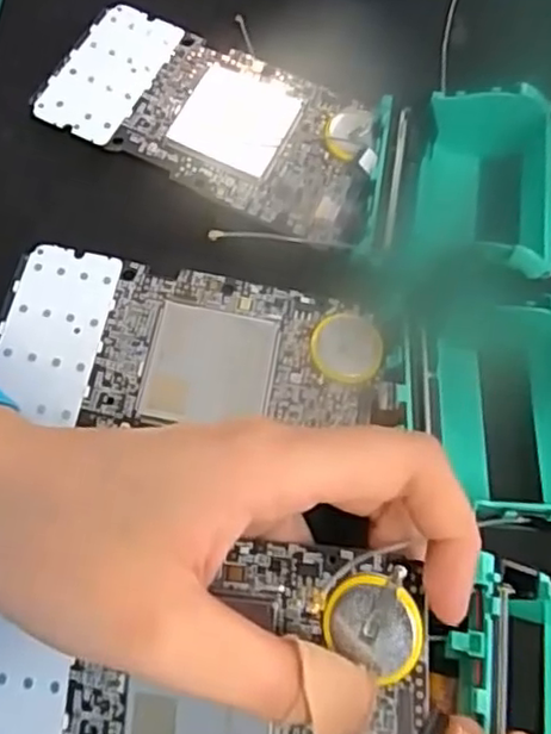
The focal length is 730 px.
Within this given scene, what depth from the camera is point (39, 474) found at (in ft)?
0.588

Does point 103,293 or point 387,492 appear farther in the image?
point 103,293

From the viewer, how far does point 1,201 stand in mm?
254

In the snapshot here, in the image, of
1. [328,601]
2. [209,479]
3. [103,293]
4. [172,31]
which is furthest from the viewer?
[172,31]

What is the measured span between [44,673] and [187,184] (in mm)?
158

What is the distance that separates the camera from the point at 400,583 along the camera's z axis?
0.201 m

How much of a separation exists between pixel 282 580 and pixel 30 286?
0.127 metres

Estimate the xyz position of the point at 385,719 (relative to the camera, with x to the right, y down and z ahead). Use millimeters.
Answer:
(26, 82, 199)

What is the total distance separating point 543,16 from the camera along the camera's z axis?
31.5 cm

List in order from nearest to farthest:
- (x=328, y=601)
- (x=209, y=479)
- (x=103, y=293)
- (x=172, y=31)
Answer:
(x=209, y=479)
(x=328, y=601)
(x=103, y=293)
(x=172, y=31)

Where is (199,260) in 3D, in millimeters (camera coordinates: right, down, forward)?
(-27, -39, 255)

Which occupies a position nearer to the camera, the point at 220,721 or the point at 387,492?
the point at 387,492

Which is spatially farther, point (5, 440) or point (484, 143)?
point (484, 143)

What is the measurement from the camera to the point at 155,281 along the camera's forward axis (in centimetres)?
25.4

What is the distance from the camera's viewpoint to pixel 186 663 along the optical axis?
0.170m

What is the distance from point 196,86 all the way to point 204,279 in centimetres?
8.1

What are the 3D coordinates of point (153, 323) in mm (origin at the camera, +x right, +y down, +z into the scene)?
(-42, -16, 249)

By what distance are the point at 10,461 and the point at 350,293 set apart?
0.412 ft

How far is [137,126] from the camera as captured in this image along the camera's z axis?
0.863 ft

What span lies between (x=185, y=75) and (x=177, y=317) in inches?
3.97

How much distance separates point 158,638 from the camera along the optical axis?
16.9 centimetres

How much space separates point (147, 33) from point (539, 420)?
0.206m

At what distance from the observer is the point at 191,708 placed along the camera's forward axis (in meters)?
0.209
